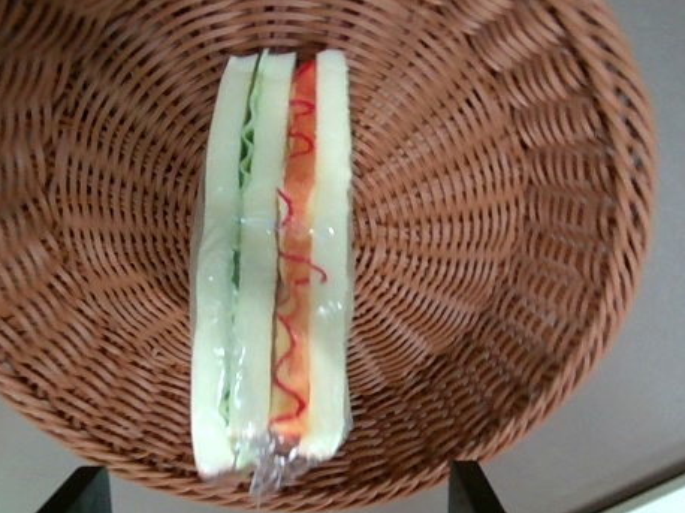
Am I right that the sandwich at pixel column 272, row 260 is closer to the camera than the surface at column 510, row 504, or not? Yes
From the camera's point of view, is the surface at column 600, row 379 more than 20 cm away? Yes
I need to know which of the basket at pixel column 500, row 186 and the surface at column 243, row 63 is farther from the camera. The basket at pixel column 500, row 186
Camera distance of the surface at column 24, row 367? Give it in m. About 0.262 m
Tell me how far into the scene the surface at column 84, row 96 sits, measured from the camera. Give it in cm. About 24.1 cm
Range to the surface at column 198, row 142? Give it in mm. About 251 mm
